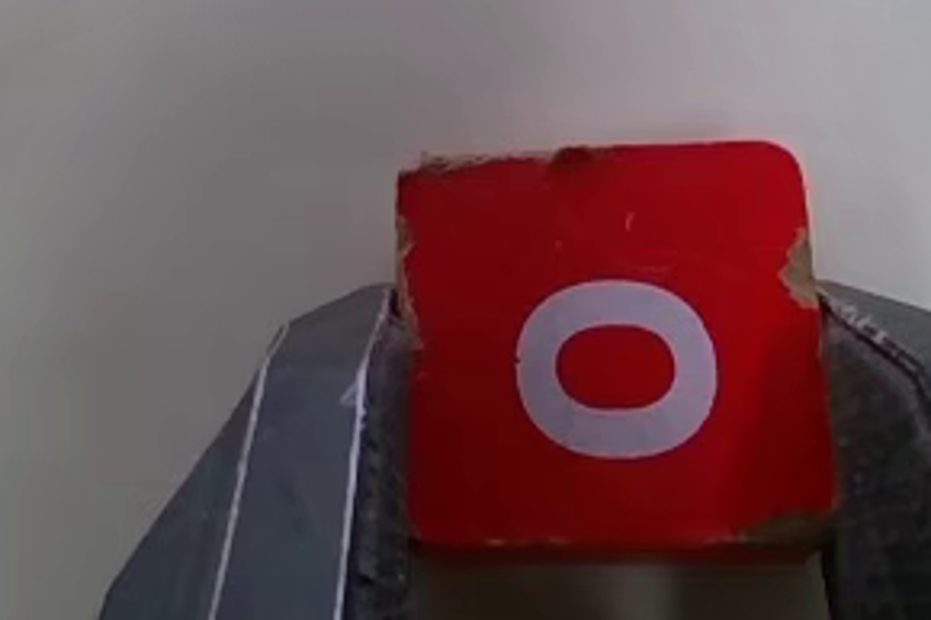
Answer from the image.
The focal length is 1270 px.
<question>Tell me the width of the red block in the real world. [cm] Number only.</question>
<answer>2.9</answer>
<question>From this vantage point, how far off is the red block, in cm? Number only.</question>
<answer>9.5</answer>
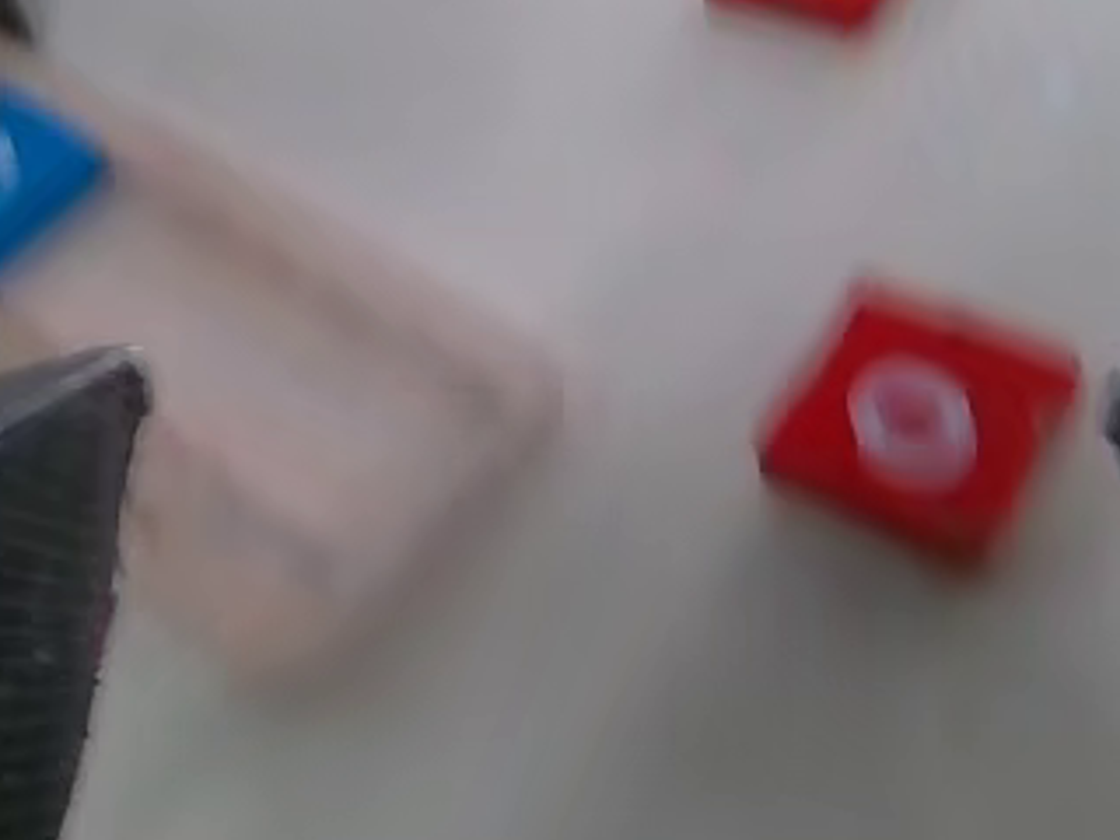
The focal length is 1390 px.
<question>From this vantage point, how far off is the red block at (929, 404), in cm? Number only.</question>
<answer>16.7</answer>
